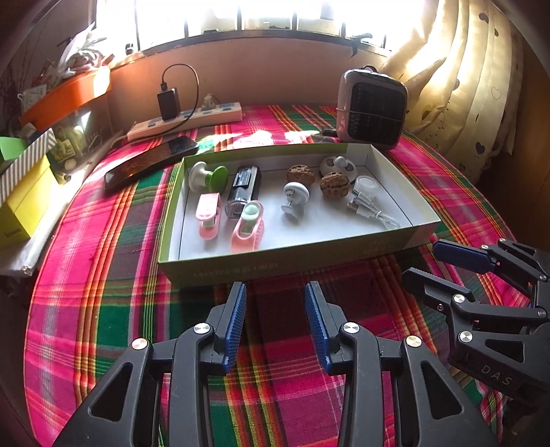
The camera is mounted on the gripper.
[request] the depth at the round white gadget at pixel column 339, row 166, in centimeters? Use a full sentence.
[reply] Seen from the camera, the round white gadget at pixel column 339, row 166 lies at a depth of 23.0cm.
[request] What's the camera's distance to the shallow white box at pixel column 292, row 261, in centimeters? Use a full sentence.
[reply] In this image, the depth of the shallow white box at pixel column 292, row 261 is roughly 14.6cm.
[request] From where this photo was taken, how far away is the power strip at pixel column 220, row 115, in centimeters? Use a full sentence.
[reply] The power strip at pixel column 220, row 115 sits 36.4cm from the camera.
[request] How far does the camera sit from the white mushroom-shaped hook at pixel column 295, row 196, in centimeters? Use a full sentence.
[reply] The z-distance from the camera to the white mushroom-shaped hook at pixel column 295, row 196 is 19.9cm.
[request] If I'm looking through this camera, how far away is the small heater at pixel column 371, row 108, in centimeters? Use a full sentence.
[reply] The camera's distance to the small heater at pixel column 371, row 108 comes out to 25.7cm.
